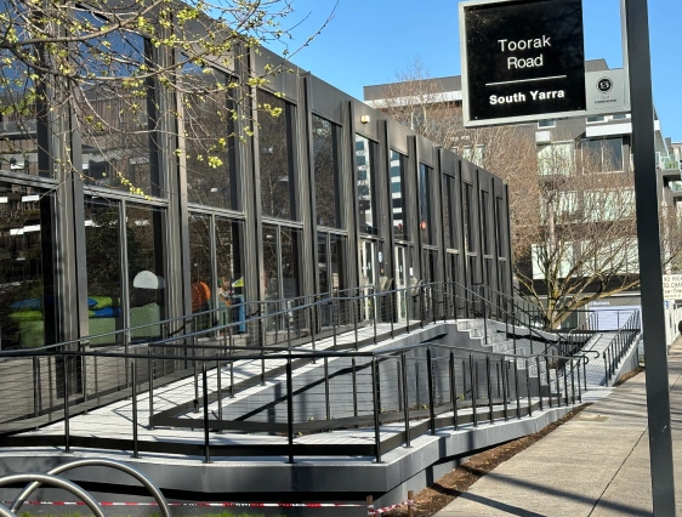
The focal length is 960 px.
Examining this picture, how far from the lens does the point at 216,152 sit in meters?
17.7

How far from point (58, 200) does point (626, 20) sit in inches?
346

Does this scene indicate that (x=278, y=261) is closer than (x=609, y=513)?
No

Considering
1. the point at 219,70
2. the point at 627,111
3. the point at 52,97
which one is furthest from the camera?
the point at 219,70

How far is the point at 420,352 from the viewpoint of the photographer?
778 inches

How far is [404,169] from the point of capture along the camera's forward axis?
29.1 meters

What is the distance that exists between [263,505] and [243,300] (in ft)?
32.2

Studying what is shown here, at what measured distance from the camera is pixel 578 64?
729 cm

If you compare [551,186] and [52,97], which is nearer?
[52,97]

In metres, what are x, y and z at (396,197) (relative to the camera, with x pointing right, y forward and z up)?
(1.62, 28.39, 1.80)

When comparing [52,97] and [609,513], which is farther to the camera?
[52,97]

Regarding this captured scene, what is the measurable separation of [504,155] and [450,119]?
12.0ft

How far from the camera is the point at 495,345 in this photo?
24.6 metres

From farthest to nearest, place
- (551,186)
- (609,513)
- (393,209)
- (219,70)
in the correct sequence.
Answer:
(551,186) > (393,209) > (219,70) > (609,513)

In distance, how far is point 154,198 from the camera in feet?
51.0

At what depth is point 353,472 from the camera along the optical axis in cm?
889

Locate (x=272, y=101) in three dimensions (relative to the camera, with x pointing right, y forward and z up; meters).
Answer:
(-1.44, 20.17, 3.29)

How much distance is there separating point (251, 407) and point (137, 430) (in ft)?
8.08

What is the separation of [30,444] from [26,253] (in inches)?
124

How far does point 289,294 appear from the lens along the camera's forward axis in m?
20.5

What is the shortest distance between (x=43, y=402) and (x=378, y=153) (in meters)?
16.2

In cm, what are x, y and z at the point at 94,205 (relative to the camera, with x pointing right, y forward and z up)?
(-363, 1412, 78)

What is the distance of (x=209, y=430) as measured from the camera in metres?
10.2
